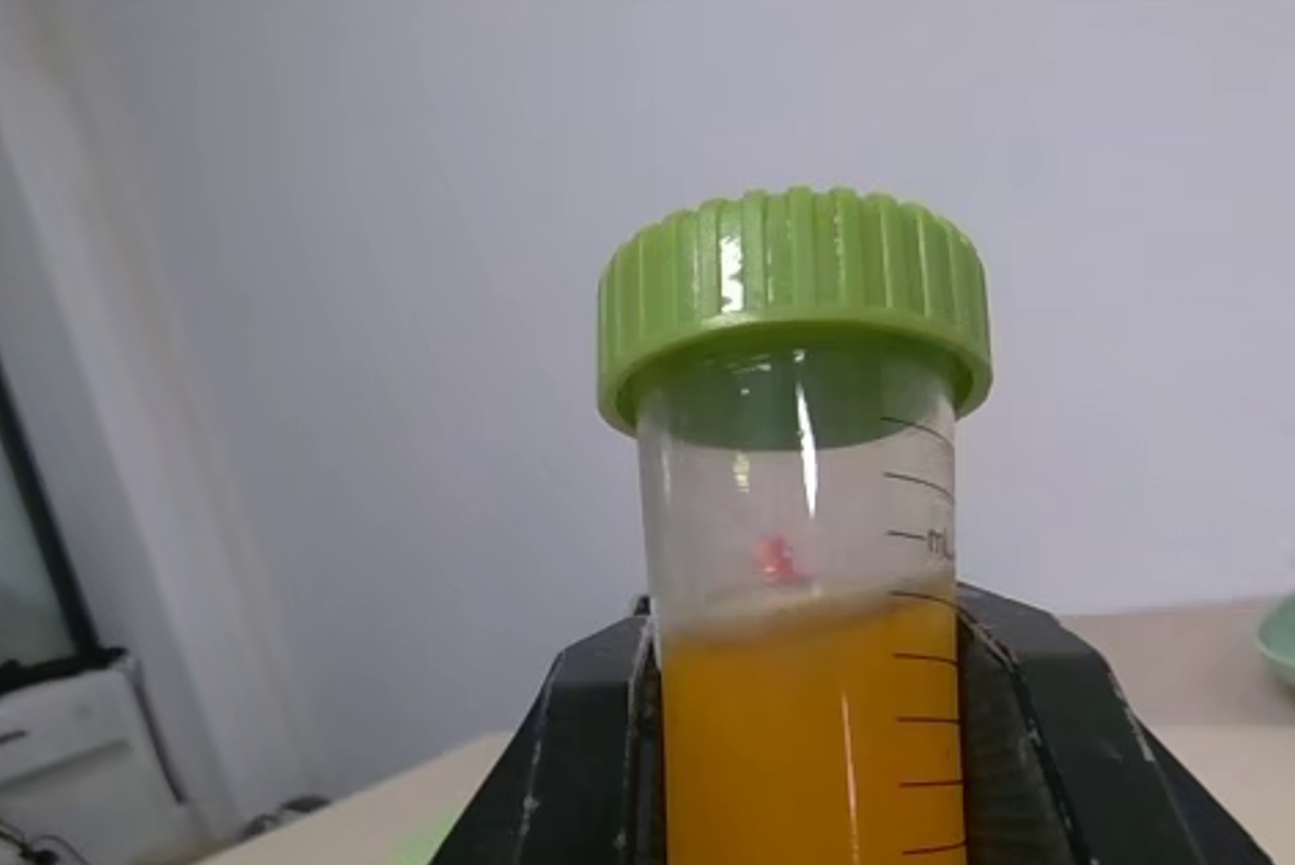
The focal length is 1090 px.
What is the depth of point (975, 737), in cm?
8.2
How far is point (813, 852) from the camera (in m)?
0.08
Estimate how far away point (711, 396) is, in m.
0.08
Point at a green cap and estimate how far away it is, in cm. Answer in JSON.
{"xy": [764, 270], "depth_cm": 7.7}
